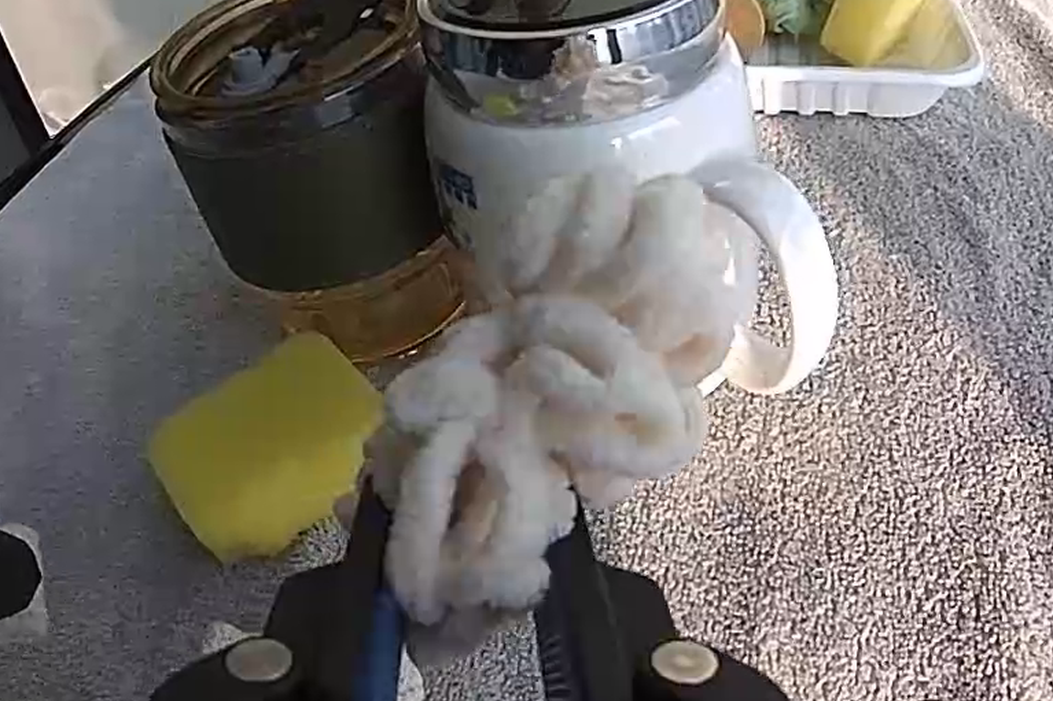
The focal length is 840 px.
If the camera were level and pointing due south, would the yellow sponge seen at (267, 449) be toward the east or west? east
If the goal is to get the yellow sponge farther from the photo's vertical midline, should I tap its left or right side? right
